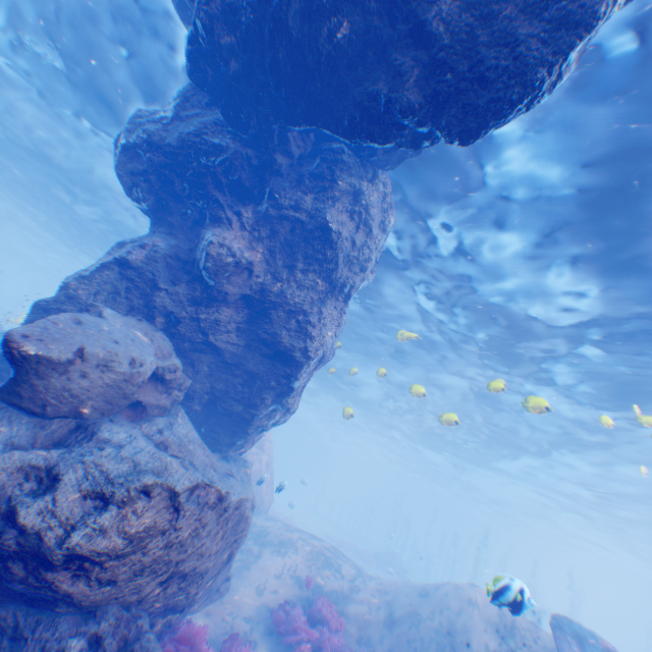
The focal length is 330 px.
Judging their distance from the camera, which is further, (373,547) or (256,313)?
(373,547)

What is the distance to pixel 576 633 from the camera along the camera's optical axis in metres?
7.93

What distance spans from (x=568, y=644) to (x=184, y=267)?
12880 mm

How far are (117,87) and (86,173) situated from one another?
8488 mm

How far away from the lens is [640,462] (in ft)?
60.9

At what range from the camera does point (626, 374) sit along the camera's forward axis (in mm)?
12992

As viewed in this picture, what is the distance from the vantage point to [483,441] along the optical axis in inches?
1073

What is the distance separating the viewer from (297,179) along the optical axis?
8.27 m

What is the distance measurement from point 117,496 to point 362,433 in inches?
1778

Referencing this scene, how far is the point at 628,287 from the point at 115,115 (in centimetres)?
1924

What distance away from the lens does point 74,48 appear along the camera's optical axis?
11125 millimetres

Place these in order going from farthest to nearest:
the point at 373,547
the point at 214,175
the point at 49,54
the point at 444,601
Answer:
1. the point at 373,547
2. the point at 49,54
3. the point at 444,601
4. the point at 214,175

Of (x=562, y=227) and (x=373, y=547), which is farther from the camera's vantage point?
(x=373, y=547)

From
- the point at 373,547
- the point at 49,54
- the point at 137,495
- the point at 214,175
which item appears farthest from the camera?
the point at 373,547

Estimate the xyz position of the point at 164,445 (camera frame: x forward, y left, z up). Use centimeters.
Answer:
(652, 323, -240)

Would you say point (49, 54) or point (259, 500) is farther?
point (259, 500)

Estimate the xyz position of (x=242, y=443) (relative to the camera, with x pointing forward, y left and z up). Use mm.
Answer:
(10664, 2716, -3849)

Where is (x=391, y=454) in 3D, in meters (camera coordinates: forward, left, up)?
(51.44, -10.37, -20.33)

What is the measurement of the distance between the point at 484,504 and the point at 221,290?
2424 inches

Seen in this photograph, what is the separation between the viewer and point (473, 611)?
1027 centimetres

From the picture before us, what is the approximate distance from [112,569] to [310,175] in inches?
337

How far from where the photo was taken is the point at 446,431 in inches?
1150

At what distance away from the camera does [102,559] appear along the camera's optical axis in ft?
14.3
